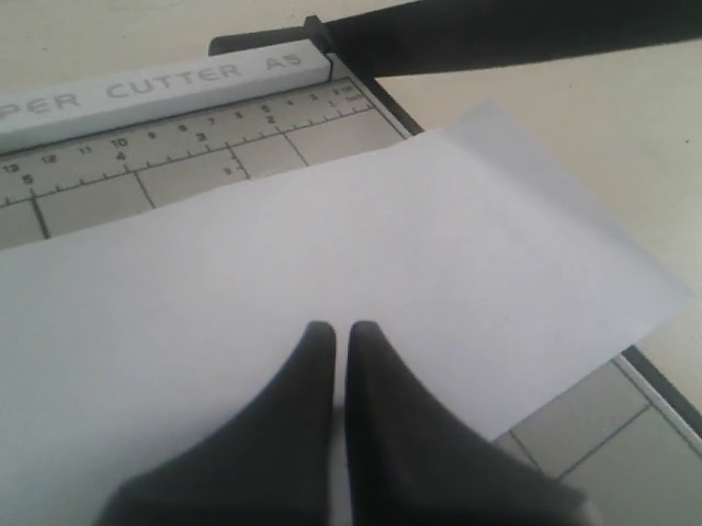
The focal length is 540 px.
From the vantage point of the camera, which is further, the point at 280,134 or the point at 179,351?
the point at 280,134

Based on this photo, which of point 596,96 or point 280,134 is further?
point 596,96

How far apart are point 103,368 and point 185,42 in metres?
0.21

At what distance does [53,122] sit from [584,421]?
0.589 ft

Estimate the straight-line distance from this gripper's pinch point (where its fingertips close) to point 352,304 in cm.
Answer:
3.8

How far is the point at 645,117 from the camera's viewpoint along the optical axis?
0.30 meters

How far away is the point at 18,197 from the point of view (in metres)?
0.16

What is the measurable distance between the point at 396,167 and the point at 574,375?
3.59 inches

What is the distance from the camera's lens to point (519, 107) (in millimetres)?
293

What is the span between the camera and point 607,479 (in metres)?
0.13

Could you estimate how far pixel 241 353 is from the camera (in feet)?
0.46

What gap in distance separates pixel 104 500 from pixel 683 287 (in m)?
0.22

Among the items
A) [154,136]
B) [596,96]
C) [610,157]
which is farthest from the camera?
[596,96]

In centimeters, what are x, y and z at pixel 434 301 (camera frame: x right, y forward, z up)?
(2.6, 16.1, -1.9)

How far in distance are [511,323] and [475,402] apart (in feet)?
0.10

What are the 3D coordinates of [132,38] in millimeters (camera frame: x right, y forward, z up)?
(-113, 283, 104)

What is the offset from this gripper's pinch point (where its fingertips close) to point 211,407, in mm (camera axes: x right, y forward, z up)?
(-35, 11, -9)

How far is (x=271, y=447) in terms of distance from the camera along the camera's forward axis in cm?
6.7

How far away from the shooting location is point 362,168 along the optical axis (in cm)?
19.4

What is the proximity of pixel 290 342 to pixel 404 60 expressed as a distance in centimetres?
12.1

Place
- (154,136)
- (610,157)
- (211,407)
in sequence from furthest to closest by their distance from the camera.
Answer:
(610,157) > (154,136) > (211,407)

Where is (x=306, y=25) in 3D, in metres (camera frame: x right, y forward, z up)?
(-0.019, 0.247, 0.097)

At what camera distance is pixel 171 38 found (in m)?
0.29

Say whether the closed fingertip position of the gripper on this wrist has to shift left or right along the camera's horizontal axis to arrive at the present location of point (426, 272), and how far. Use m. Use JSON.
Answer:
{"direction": "right", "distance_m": 0.022}

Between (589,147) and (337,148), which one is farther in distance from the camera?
(589,147)

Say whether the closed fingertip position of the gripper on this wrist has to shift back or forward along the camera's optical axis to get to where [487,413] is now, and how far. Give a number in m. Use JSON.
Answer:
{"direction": "forward", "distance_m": 0.020}

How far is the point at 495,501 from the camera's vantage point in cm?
5.1
